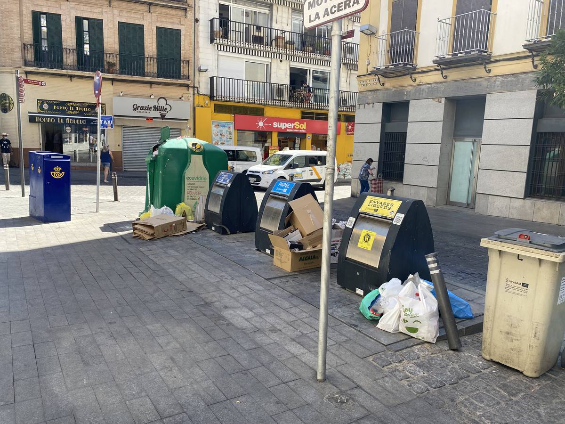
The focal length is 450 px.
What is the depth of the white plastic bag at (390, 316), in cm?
464.5
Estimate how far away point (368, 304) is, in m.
4.941
